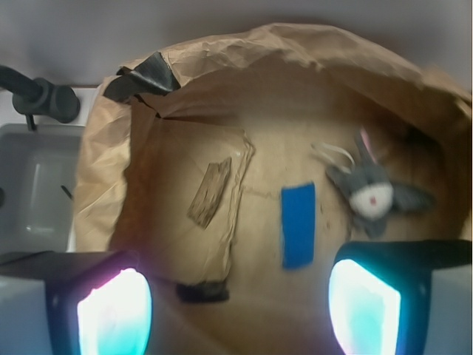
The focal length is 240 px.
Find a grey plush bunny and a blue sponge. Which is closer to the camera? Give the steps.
Grey plush bunny: pixel (373, 196), depth ≈ 16.1 cm
Blue sponge: pixel (298, 200), depth ≈ 20.6 cm
Compare the depths: 16.1 < 20.6
Closer to the camera: grey plush bunny
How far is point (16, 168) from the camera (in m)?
0.34
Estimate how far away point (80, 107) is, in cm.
30.1
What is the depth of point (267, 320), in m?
0.21
